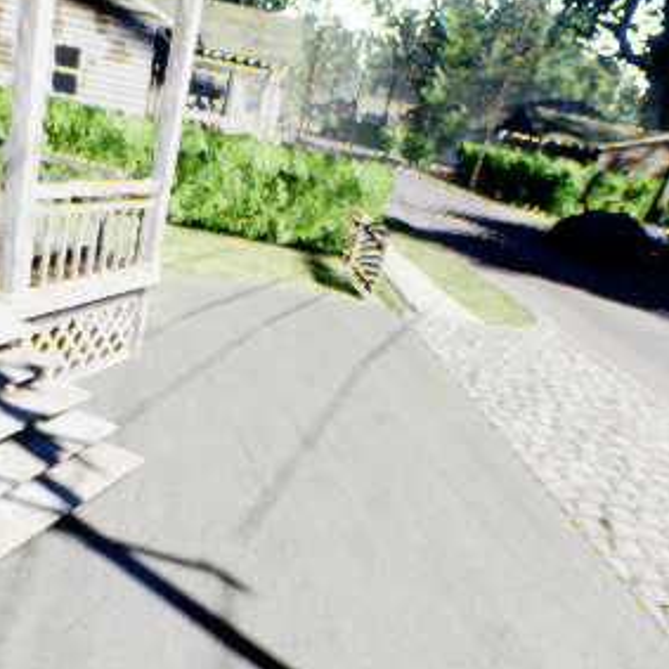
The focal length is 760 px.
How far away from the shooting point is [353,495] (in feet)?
23.1

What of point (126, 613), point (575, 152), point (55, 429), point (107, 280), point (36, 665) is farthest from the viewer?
point (575, 152)

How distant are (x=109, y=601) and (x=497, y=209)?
44753mm

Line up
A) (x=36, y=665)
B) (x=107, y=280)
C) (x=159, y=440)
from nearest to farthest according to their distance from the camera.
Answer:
1. (x=36, y=665)
2. (x=159, y=440)
3. (x=107, y=280)

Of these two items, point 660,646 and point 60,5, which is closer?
point 660,646

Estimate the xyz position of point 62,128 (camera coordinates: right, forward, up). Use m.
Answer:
(-6.22, 17.08, 4.61)

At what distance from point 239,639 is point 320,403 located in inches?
187

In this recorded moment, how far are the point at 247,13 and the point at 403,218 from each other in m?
14.1

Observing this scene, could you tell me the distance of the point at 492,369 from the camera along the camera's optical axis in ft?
41.1

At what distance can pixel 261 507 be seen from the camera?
6.35m

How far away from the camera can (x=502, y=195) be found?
55.7 m

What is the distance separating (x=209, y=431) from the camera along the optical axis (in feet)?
24.8

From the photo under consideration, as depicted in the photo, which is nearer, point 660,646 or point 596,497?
point 660,646

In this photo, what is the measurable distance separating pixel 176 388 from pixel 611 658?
196 inches

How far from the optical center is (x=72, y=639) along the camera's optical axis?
412 cm

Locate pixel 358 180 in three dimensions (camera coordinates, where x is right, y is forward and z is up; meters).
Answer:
(0.35, 18.53, 3.40)

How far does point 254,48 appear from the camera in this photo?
34.7 metres

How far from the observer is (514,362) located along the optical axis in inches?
519

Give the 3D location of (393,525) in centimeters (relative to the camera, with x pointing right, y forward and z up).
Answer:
(48, 669, -170)

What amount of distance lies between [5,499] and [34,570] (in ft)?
2.15

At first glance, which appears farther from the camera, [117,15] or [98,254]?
[117,15]

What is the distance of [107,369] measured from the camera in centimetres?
842

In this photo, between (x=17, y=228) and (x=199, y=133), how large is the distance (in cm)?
1176
